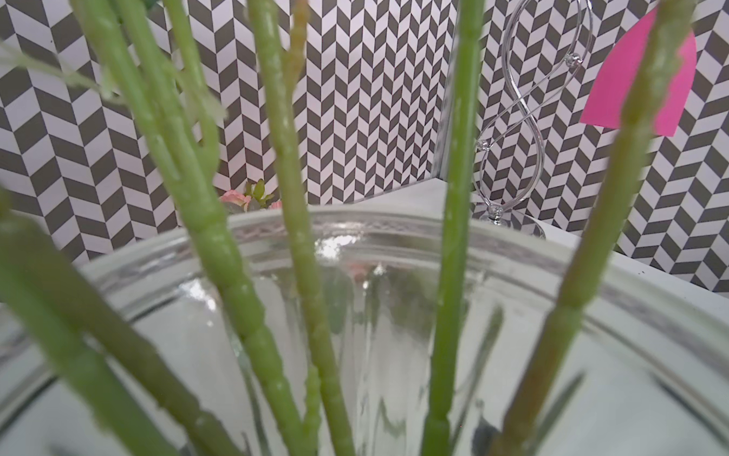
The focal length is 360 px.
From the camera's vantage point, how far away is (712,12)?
524mm

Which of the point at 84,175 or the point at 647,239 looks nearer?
the point at 84,175

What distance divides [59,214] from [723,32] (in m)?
0.834

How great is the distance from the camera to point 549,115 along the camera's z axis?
693 millimetres

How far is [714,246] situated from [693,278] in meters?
0.054

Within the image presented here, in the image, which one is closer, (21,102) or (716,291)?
(21,102)

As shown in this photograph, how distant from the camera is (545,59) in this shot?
0.668 m

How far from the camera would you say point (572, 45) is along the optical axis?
2.079 ft

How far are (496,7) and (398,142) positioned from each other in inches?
11.04

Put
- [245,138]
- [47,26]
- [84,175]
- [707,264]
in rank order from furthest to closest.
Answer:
[707,264]
[245,138]
[84,175]
[47,26]

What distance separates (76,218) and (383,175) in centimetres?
51.3

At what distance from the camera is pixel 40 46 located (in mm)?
292

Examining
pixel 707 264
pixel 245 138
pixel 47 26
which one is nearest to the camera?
pixel 47 26

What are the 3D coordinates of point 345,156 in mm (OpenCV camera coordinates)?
(-36, -117, 631)

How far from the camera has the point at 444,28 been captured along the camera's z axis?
0.684 m

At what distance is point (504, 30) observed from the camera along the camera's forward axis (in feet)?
2.267

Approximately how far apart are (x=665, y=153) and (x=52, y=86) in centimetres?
79.3

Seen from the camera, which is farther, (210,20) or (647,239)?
(647,239)

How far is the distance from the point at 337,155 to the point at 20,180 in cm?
42.4

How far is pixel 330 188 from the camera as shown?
2.088 ft

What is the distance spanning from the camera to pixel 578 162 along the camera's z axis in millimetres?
687

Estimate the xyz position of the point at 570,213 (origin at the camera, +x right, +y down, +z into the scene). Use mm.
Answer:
(368, -26, 720)

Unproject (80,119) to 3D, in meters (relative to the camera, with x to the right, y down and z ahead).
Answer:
(-0.291, -0.104, 0.334)
